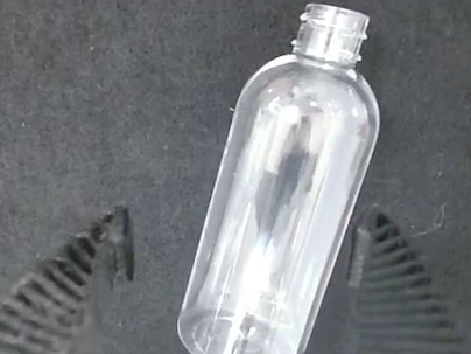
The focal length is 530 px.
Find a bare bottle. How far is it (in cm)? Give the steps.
Position in the image: (287, 195)
Edge pixels: (218, 170), (351, 213)
Apparent size = sqrt((351 - 218)**2 + (213 - 170)**2) = 140 px
Actual size ~ 4.0 cm
Distance from the camera = focal length * actual size / apparent size = 530 * 4.0 / 140 = 15.1 cm
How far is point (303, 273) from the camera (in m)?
0.150
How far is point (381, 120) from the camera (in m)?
0.175
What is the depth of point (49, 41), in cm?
16.5
